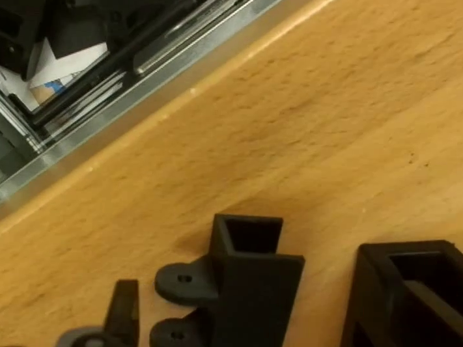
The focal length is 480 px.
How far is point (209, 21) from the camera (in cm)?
25.7
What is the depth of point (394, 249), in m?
0.220
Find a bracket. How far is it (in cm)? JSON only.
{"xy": [237, 282], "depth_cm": 18.7}
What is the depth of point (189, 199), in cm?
20.7
